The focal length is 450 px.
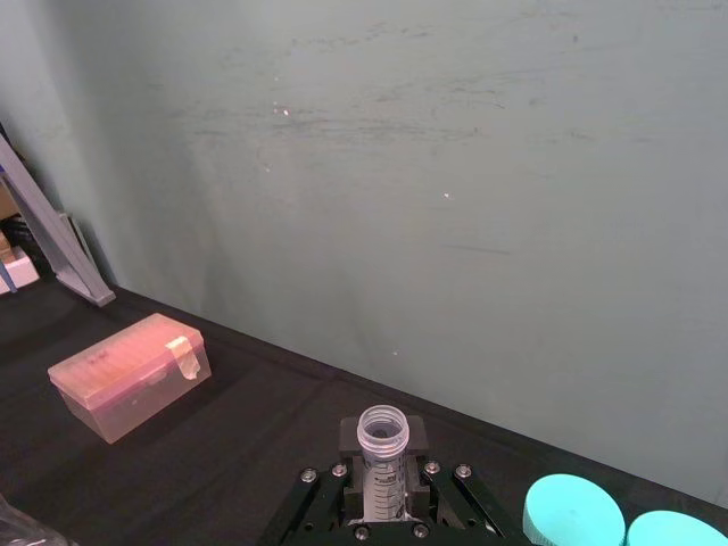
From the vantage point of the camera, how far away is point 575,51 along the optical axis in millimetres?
507

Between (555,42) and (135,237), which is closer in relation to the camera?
(555,42)

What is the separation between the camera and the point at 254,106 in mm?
835

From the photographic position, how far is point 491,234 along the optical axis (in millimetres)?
675

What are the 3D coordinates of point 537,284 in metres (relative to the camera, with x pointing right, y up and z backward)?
(0.262, -0.017, -0.669)

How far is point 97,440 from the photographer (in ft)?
1.303

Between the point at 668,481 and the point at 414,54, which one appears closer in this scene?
the point at 414,54

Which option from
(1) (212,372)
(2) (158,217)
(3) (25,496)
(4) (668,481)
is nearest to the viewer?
(3) (25,496)

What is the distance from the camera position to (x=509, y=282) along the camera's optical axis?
0.695 m

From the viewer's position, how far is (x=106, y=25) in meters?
0.968

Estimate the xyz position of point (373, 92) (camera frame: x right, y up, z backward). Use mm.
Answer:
(17, 278, -685)

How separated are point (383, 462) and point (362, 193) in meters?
0.672

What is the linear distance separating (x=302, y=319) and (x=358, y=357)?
0.165 m

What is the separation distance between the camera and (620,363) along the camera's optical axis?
0.651 m

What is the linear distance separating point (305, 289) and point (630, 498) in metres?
0.755

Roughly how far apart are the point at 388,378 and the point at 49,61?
119.8 centimetres

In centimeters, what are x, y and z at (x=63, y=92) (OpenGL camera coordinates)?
(-81.4, 49.3, -120.6)

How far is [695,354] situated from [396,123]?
52.3 cm

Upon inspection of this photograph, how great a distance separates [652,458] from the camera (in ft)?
2.279

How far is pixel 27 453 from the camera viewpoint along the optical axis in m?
0.391

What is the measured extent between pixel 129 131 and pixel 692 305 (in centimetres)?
120.0

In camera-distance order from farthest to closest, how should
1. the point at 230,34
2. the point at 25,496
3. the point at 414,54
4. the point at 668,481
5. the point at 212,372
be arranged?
the point at 230,34, the point at 668,481, the point at 414,54, the point at 212,372, the point at 25,496

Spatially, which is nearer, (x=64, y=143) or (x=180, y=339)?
(x=180, y=339)
